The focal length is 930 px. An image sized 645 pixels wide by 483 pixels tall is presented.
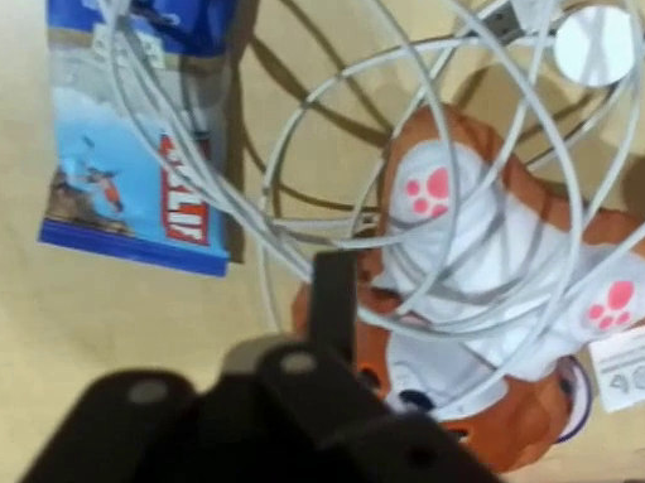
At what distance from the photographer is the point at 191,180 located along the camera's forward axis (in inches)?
13.22

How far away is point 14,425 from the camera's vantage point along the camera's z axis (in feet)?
1.45

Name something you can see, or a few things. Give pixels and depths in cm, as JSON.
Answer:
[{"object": "blue bar packet", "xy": [139, 83], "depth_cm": 31.9}, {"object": "round white puck", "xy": [593, 46], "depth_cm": 30.1}]

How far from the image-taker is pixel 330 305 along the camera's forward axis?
0.14m

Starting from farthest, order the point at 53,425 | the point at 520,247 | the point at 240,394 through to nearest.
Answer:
the point at 53,425
the point at 520,247
the point at 240,394

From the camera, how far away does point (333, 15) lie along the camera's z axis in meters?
0.32

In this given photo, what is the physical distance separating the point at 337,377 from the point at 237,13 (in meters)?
0.23

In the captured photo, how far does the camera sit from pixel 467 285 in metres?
0.29

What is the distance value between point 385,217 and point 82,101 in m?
0.12

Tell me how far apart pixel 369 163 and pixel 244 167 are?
0.157 feet

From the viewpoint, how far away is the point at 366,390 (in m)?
0.12

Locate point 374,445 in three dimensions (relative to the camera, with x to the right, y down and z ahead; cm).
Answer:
(0.6, 2.2, 9.8)

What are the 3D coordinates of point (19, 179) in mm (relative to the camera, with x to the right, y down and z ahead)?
(-120, -25, 379)

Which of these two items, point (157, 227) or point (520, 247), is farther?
point (157, 227)

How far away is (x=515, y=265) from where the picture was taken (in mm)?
285

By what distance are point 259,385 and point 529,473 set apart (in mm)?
305

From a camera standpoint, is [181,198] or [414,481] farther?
[181,198]

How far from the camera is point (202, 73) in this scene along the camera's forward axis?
314 mm
